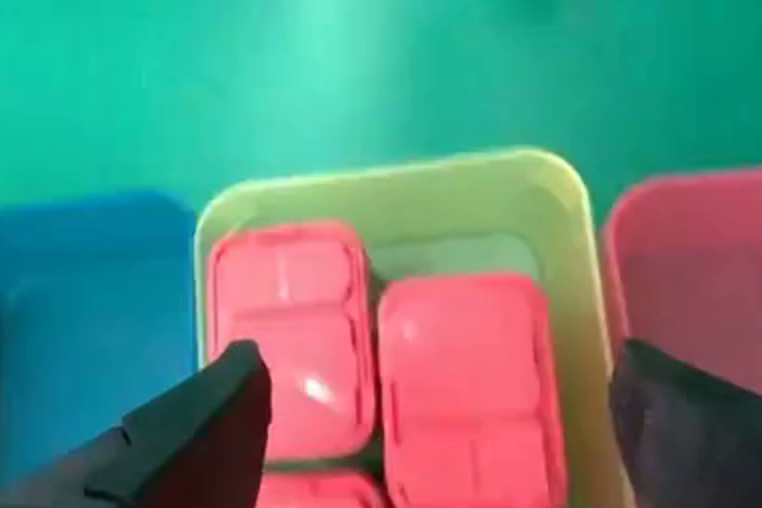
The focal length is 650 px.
[INFO] closer to TCP (the magenta-pink block at [477, 473]/the blue tray at [23, 327]): The magenta-pink block
